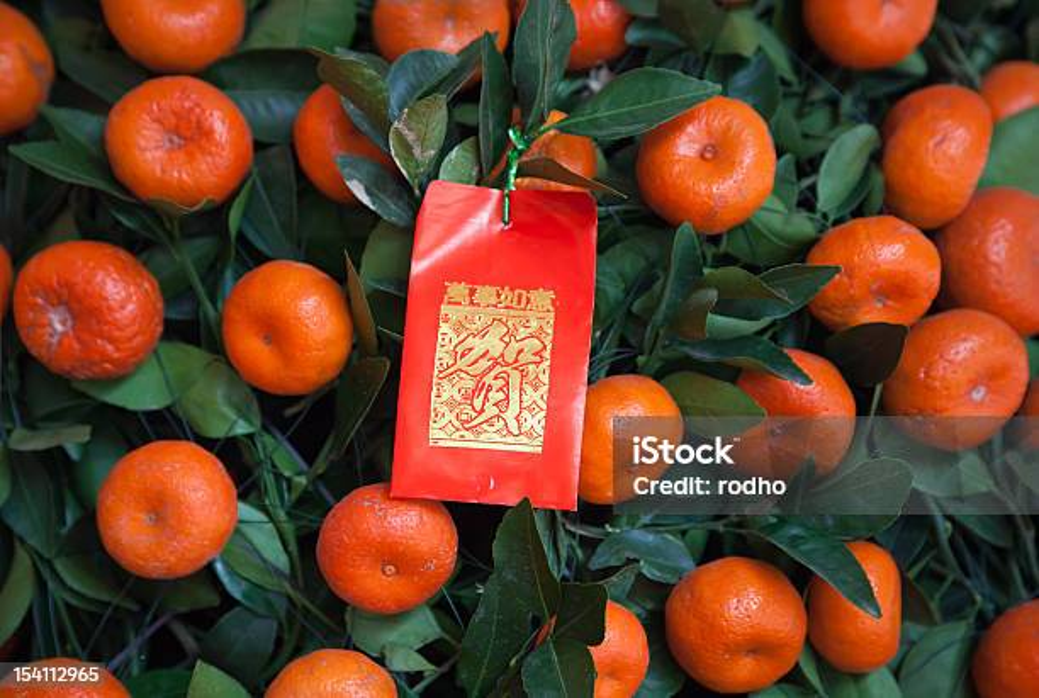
Input: Which is larger in absolute terms, the knot in green cord @ (x=513, y=170) or the green leaf @ (x=635, y=104)?
Output: green leaf
Input: longest dimension the red envelope @ (x=496, y=349)
(in millimetres) No need to be exact.
Output: 109
Input: I'm about to grab the green leaf @ (x=635, y=104). How wide is it, in millimetres? No need to be exact.
Output: 21
Input: For my lab report, what is the width of the red envelope @ (x=496, y=349), in millimetres? No need to be exact.
Output: 63
Input: Give the depth of the red envelope @ (x=496, y=349) relative to the camera. (in millimetres) No need to be exact.
Output: 554
